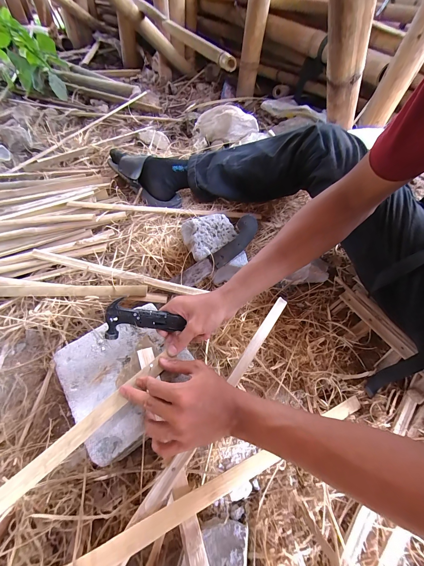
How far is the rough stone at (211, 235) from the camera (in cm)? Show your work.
Edge pixels: (185, 245), (228, 218)
Physical size parallel to the image plane ~ 12.3 cm
Apparent size = sqrt((228 - 185)**2 + (245 - 218)**2) = 51 px
Focal length ~ 240 px
Distance from the camera = focal length * physical size / apparent size = 240 * 12.3 / 51 = 57.9 cm
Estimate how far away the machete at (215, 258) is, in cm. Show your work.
Edge pixels: (184, 285), (257, 220)
Physical size parallel to the image plane ~ 22.2 cm
Apparent size = sqrt((257 - 184)**2 + (285 - 220)**2) = 98 px
Distance from the camera = focal length * physical size / apparent size = 240 * 22.2 / 98 = 54.4 cm
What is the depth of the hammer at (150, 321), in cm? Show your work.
Edge pixels: (105, 332), (186, 322)
Physical size parallel to the image plane ~ 13.6 cm
Apparent size = sqrt((186 - 105)**2 + (332 - 322)**2) = 82 px
Distance from the camera = focal length * physical size / apparent size = 240 * 13.6 / 82 = 39.8 cm
